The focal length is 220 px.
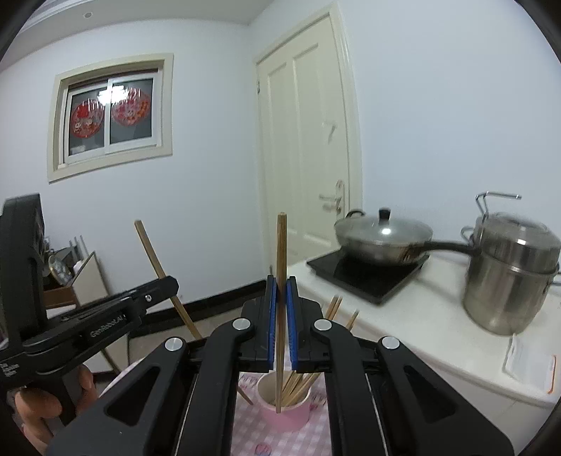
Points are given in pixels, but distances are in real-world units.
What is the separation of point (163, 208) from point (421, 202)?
1542 millimetres

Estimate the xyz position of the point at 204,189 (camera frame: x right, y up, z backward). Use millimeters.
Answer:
(-564, 285, -1532)

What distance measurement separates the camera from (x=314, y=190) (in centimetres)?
122.5

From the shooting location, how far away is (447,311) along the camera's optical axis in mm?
393

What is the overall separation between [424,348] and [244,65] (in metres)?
2.051

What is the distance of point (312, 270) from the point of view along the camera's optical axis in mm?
697

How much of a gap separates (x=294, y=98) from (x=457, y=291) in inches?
50.76

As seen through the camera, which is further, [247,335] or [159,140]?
[159,140]

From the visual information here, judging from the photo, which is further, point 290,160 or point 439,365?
point 290,160

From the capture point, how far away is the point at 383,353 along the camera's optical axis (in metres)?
0.061

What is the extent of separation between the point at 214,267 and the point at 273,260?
488 mm

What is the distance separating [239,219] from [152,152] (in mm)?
857

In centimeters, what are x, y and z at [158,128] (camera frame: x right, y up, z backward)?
(-91.1, 74.4, -132.4)

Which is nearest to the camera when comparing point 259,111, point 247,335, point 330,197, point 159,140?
point 247,335

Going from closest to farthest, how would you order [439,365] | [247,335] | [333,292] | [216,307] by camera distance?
[247,335]
[439,365]
[333,292]
[216,307]

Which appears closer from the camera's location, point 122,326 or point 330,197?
point 122,326

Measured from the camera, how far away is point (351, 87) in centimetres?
81.9

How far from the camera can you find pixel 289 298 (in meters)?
0.099

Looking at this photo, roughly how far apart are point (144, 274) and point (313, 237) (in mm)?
1264

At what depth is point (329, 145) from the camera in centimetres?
105.0

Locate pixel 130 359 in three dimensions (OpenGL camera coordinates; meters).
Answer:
(-1.057, -0.928, -1.055)

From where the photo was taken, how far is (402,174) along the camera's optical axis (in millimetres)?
752

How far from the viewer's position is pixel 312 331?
0.077 m
